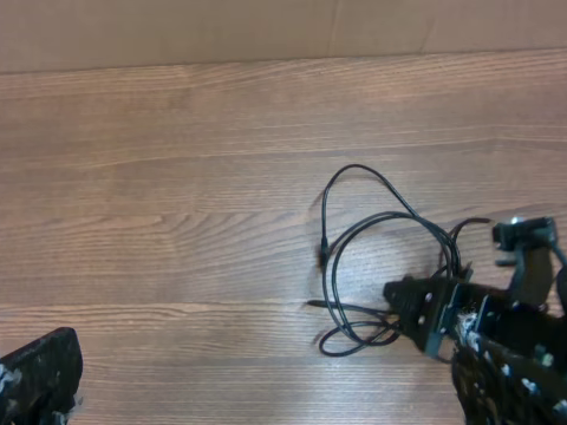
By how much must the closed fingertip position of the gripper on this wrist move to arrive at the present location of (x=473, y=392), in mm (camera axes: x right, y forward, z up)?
(47, -9, -6)

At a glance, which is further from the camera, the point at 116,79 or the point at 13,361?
the point at 116,79

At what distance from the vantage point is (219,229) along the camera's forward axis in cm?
53.5

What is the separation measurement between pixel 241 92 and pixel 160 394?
44.4cm

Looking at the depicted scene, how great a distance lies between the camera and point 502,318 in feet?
1.025

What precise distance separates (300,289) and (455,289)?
9.12 inches

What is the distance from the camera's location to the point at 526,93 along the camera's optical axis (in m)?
0.602

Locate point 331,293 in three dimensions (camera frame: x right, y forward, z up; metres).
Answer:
(0.063, 0.511, -0.107)

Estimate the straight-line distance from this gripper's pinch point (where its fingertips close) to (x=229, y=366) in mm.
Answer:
425

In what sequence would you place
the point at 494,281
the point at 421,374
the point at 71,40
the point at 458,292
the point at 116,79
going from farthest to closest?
the point at 116,79
the point at 71,40
the point at 494,281
the point at 421,374
the point at 458,292

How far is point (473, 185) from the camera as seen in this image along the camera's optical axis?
557 mm

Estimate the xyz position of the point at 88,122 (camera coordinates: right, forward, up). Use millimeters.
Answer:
(-304, 583, 140)

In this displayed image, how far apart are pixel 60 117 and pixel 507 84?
0.699 metres

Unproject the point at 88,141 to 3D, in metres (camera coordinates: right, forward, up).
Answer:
(-0.299, 0.574, 0.109)

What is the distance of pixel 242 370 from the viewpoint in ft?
1.582

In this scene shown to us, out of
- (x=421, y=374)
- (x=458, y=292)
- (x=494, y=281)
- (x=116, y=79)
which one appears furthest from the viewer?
(x=116, y=79)

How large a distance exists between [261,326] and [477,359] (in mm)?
435

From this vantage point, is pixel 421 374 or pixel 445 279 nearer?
pixel 445 279

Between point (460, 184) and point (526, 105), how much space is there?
0.175 metres

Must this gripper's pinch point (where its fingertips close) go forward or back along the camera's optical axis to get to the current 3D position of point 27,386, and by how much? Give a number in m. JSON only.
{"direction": "back", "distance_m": 0.022}

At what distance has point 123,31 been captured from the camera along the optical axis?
546 millimetres

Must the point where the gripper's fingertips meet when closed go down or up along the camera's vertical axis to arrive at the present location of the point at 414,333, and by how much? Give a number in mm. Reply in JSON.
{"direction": "down", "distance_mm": 73}

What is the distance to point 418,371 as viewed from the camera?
1.588 ft

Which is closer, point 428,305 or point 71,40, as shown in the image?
point 428,305

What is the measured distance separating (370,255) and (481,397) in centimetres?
44.9

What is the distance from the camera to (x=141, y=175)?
1.831ft

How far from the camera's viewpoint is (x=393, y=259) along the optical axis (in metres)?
0.525
